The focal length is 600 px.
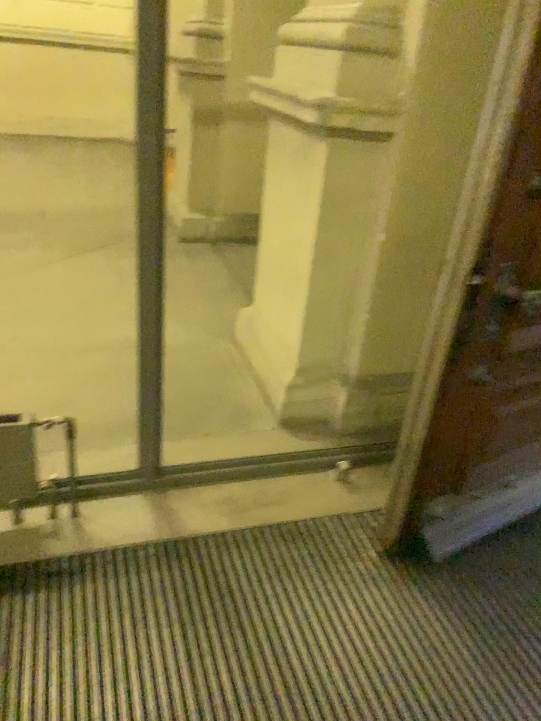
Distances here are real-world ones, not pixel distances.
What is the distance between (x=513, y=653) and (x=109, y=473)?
4.66 feet

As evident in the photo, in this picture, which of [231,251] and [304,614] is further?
[231,251]

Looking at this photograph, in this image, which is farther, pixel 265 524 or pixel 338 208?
pixel 338 208

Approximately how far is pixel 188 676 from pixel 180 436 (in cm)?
106

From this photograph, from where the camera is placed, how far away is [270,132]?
9.26 ft

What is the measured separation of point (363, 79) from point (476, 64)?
0.39m

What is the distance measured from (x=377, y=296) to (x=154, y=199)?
1.05 metres

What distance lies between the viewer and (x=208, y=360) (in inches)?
121

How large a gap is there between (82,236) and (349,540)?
11.4ft

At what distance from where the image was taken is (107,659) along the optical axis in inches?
61.3

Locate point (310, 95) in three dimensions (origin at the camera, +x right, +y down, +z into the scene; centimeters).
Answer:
(15, -98, 228)

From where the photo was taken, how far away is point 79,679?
59.0 inches

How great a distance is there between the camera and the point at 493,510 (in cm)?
206

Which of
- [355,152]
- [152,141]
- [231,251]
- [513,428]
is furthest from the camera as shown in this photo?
[231,251]

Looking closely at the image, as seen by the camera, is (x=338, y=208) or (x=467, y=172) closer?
(x=467, y=172)

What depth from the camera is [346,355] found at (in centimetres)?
259

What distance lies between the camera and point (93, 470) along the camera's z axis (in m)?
2.23

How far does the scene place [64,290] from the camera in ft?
12.1

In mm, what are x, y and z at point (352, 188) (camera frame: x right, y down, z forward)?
(315, -624, 2271)

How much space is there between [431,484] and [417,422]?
0.26m

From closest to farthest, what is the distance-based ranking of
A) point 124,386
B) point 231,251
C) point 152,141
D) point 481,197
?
1. point 481,197
2. point 152,141
3. point 124,386
4. point 231,251

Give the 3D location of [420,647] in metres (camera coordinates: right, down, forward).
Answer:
(0.42, 0.83, 1.68)

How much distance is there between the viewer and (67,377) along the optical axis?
2797mm
